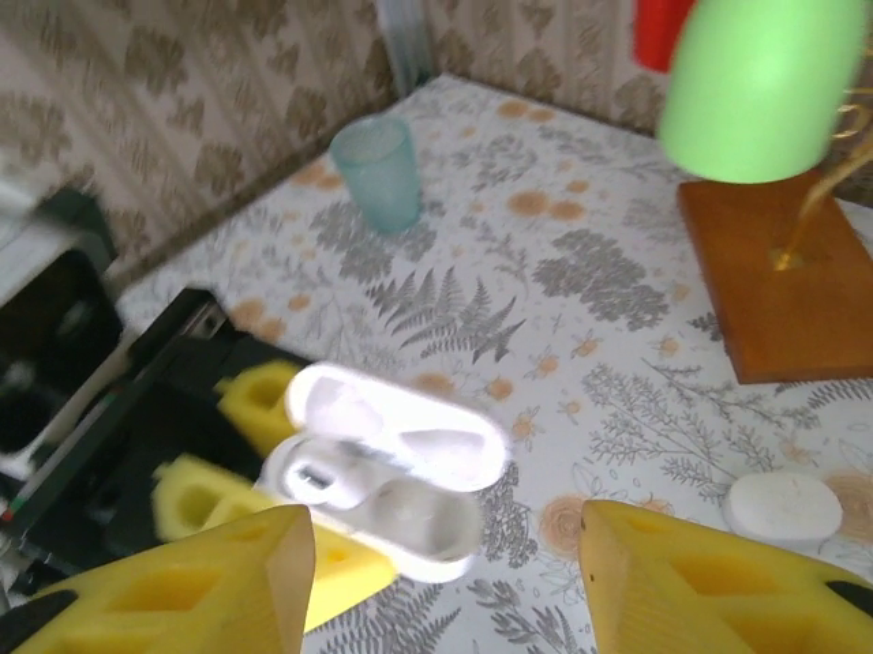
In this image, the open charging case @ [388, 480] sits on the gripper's left.
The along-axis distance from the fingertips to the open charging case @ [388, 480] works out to 3.9 centimetres.
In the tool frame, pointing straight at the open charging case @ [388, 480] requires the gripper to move down.
